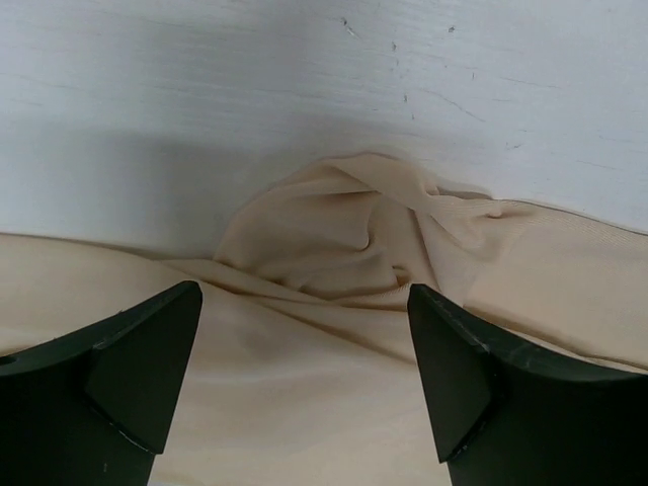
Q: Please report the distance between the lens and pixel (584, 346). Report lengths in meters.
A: Pixel (584, 346) lies at roughly 0.234 meters from the camera.
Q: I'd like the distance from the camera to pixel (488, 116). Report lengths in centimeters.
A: The depth of pixel (488, 116) is 15.2 centimeters.
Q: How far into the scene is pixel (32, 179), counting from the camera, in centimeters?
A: In this image, the depth of pixel (32, 179) is roughly 15.9 centimeters.
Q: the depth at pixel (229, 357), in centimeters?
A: Seen from the camera, pixel (229, 357) lies at a depth of 20.0 centimeters.
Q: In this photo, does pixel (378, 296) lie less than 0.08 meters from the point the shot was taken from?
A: no
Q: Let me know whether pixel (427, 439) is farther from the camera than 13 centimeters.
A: yes
